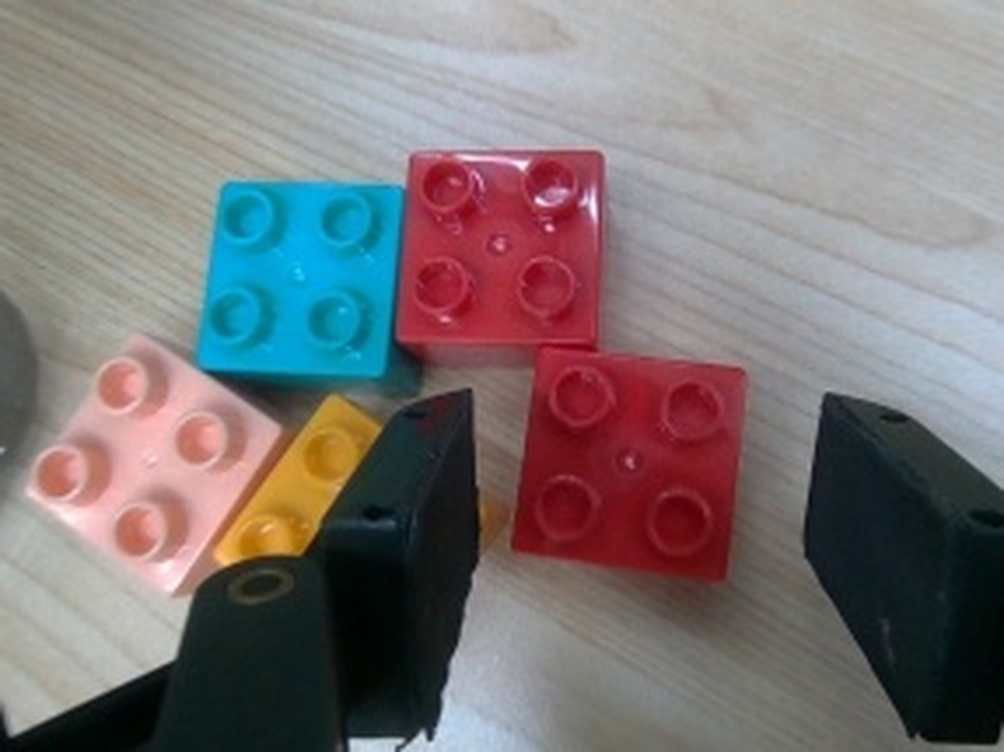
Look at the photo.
where is the red brick located at (624, 435) relative to the pink brick located at (145, 459) in camera left/right, up/down, forward/back terms? [centimeters]
right by 7.4, up by 0.4 and back by 1.0
The location of the yellow brick located at (292, 501): how do I move the pink brick located at (145, 459) there, using the camera's left/right, up/down and forward/back? [centimeters]
right by 2.4, down by 0.6 and back by 0.3
When the pink brick located at (145, 459) is moved to the teal brick located at (299, 278), is the motion up or down in the image?
up
Do you think the teal brick located at (299, 278) is too wide for the gripper fingers if they open to 8 centimeters? Return a boolean.
False
From the camera's view, to reach the teal brick located at (299, 278), which way must the red brick located at (624, 435) travel horizontally?
left
